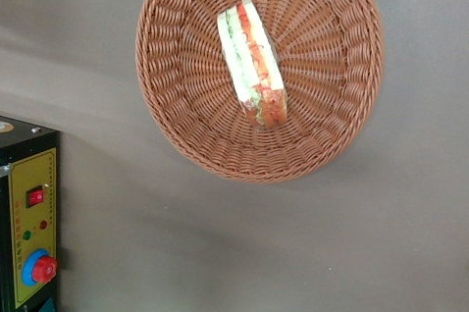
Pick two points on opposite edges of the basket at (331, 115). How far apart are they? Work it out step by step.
Physical size ~ 29.2 cm
Opposite edges: (137, 75), (381, 75)
Size in the image = 381 - 137 = 244 px
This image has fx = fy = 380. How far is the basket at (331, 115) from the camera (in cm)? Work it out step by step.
Distance = focal length * physical size / size in the image = 380 * 29.2 / 244 = 45.5 cm
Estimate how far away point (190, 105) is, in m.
0.519
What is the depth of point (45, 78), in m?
0.536
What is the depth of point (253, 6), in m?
0.435
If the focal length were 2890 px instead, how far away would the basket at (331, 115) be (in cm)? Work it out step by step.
Distance = focal length * physical size / size in the image = 2890 * 29.2 / 244 = 345.9 cm
